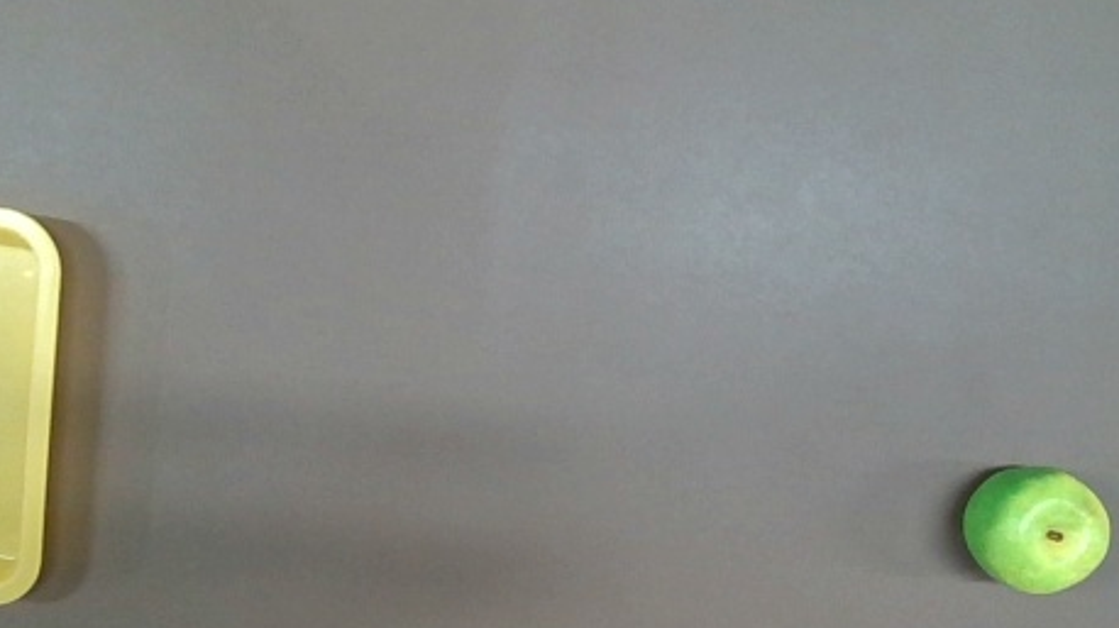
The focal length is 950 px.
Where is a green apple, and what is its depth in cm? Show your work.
Pixel: (1034, 526)
Edges: (1037, 467), (1037, 592)
Apparent span = 592 - 467 = 125 px
Real span ≈ 7.7 cm
Distance from the camera = focal length × real span / apparent span = 950 × 7.7 / 125 = 58.5 cm
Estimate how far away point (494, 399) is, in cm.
63.4
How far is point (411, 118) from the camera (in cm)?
60.7
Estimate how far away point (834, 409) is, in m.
0.630
